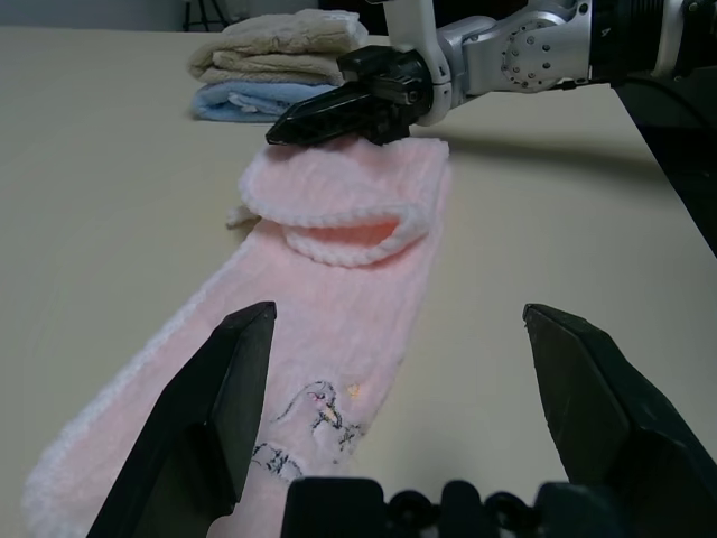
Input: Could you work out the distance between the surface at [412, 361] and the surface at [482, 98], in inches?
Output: 15.6 inches
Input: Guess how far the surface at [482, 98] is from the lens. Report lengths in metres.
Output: 0.511 metres
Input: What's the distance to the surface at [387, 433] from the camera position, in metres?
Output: 0.198 metres
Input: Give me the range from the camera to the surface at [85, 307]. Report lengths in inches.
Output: 10.2 inches
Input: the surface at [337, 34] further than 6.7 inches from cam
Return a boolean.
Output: True
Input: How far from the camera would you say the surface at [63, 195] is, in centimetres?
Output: 36.3 centimetres
